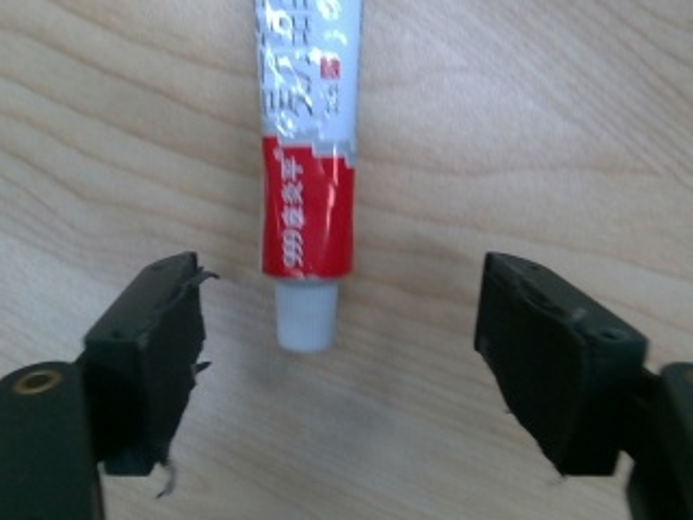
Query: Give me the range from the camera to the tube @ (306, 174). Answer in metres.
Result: 0.096
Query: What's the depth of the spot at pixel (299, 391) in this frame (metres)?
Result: 0.131
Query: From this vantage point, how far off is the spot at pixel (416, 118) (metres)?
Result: 0.115
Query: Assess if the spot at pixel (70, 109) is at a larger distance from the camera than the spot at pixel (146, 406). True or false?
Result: true
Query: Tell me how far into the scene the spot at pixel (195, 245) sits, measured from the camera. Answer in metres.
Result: 0.117
